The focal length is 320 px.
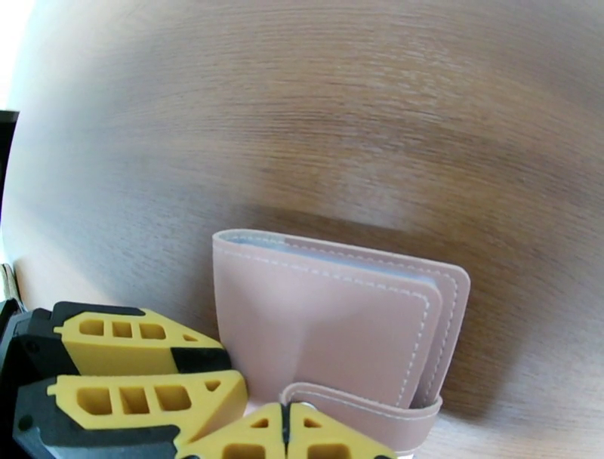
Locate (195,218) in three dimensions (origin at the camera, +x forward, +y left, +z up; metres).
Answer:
(0.118, 0.039, 0.012)

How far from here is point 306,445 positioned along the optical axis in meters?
0.065

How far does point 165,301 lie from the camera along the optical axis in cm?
13.8

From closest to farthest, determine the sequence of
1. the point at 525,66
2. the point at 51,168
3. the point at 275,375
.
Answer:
the point at 525,66 < the point at 275,375 < the point at 51,168

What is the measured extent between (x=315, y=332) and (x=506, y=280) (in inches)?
2.26

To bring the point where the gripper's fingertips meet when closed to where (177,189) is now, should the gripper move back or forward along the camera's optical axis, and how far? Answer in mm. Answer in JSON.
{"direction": "forward", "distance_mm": 30}

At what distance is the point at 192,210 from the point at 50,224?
6.87 inches

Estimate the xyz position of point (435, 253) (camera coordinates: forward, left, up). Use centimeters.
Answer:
(8.3, -3.9, -0.1)

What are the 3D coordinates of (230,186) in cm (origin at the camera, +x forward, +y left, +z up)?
(10.8, 2.3, 2.2)

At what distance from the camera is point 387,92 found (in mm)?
78

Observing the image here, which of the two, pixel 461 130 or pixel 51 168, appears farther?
pixel 51 168

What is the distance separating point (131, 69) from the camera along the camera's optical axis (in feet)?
0.397

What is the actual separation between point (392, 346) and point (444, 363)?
0.017 metres

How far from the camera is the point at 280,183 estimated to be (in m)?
0.099

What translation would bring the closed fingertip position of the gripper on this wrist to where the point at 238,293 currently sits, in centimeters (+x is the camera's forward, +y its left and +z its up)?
(0.7, 2.0, 3.6)

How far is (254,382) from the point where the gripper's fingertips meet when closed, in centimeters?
2.0

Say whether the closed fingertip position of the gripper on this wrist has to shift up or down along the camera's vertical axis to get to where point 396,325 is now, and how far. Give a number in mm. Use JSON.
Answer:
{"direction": "up", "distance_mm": 30}

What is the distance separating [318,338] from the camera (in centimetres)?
8.8

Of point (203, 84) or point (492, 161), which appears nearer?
point (492, 161)

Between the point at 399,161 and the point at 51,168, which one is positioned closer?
the point at 399,161

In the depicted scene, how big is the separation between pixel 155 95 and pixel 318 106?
7.8 centimetres

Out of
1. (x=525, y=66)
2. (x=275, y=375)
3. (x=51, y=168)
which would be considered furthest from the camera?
(x=51, y=168)

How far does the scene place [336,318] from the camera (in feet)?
0.277

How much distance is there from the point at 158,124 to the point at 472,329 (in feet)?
0.457

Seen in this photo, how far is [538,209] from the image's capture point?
0.216 ft

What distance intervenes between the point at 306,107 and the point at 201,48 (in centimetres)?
5.5

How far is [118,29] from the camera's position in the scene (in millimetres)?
122
